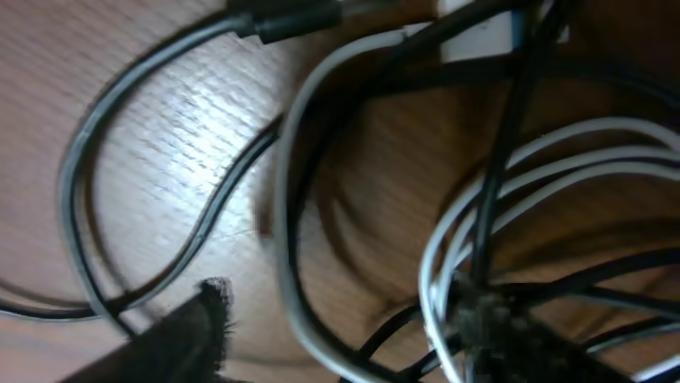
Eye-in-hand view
Q: Which one is closer up, the point at [549, 335] or the point at [242, 59]? Tell me briefly.
A: It's the point at [549, 335].
Q: From the point at [514, 277], how far is the point at [35, 182]? Tell me briefly.
A: I'd say 15.6 cm.
Q: The point at [177, 327] — depth? Tell me briefly.
A: It's 7.0 cm away.
Q: Work out how far the point at [242, 59] is from the point at [551, 83]. Tell me briefly.
A: About 7.7 cm, straight-line.
Q: What depth does the camera see the point at [514, 277] at? Tell me briefly.
A: That's 11.6 cm.
Q: Please determine how far apart the point at [97, 78] and the point at [177, 327] are. Tell me briefly.
A: Straight line: 6.7 cm.
Q: Given 4.9 cm, is the point at [97, 78] nearer the camera than that? Return a boolean.
A: False
Q: depth from camera for the point at [551, 83]
Tell me briefly.
A: Close to 8.5 cm.
